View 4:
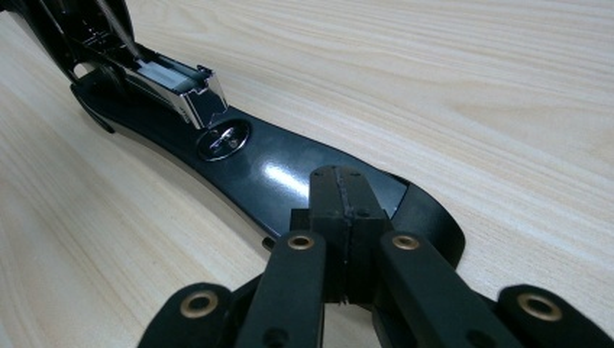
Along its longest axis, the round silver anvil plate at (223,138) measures 3 centimetres.
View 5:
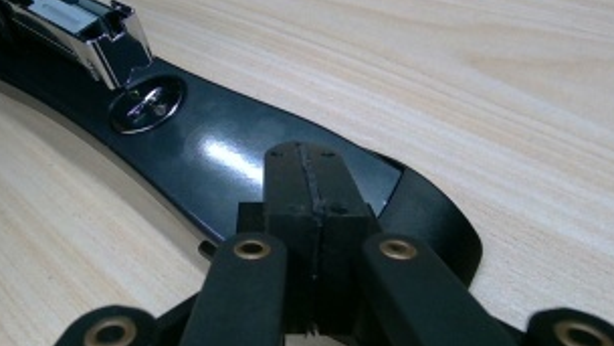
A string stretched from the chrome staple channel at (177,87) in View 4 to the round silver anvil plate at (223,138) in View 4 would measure 3 centimetres.
